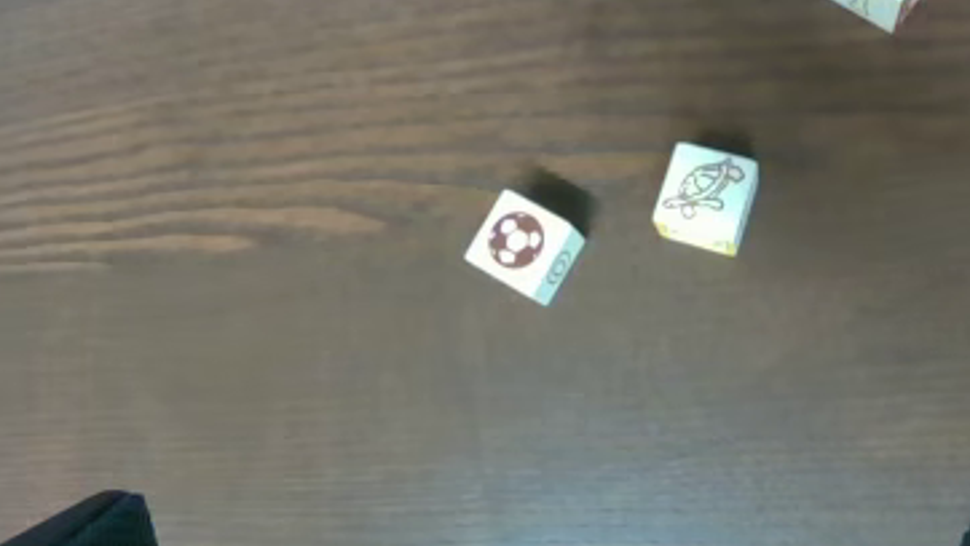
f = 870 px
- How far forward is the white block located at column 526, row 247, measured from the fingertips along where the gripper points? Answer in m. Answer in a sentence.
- For the fingertips to be even with the white block located at column 526, row 247, the arm must advance 0.21 metres.
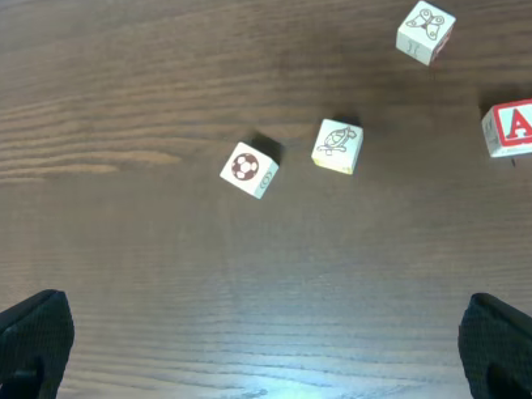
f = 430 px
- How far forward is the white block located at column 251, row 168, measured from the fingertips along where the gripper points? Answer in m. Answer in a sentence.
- For the fingertips to be even with the white block located at column 251, row 168, the arm must advance 0.21 metres.
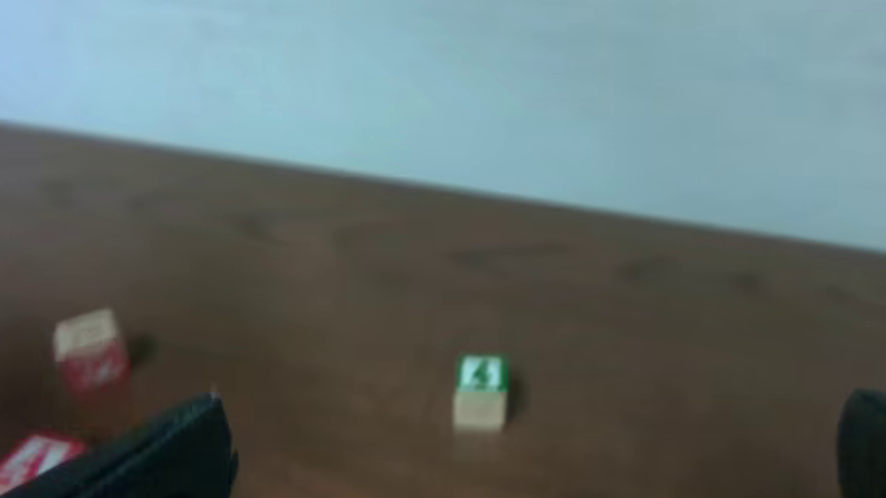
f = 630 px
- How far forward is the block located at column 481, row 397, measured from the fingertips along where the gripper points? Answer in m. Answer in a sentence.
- For the fingertips to be even with the block located at column 481, row 397, the arm must advance 0.22 metres.
